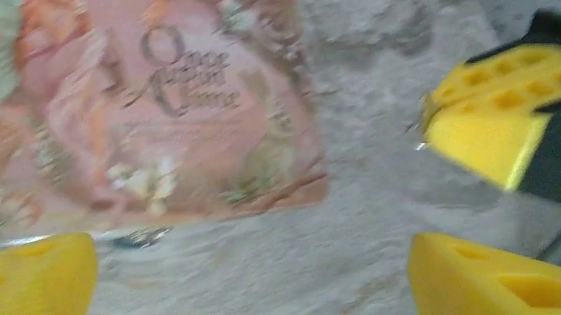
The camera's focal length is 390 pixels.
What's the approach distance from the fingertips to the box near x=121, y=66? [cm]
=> Estimated 15.0 cm.
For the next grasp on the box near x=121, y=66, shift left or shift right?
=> That's left.
